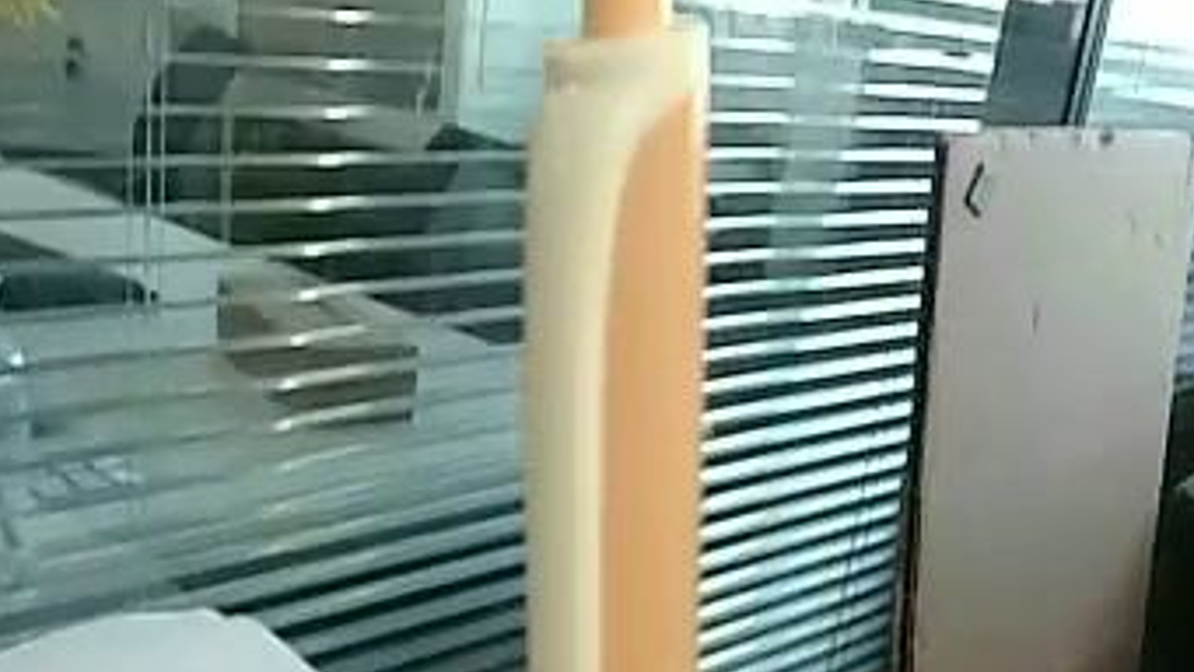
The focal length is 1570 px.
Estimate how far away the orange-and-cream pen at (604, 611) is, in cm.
13.1
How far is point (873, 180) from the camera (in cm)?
97.5
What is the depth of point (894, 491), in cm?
110.4
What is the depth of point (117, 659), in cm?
68.6
